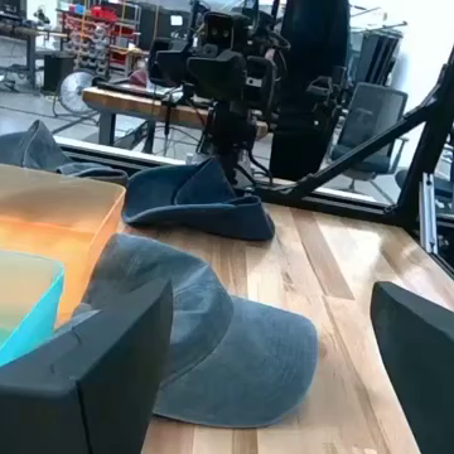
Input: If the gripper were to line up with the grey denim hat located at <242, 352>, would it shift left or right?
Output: Left.
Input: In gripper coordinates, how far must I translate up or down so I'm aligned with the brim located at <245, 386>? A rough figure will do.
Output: 15 centimeters down.
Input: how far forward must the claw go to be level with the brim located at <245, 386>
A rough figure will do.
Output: 15 centimeters.
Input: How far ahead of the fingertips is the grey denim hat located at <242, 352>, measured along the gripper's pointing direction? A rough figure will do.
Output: 16 centimeters.
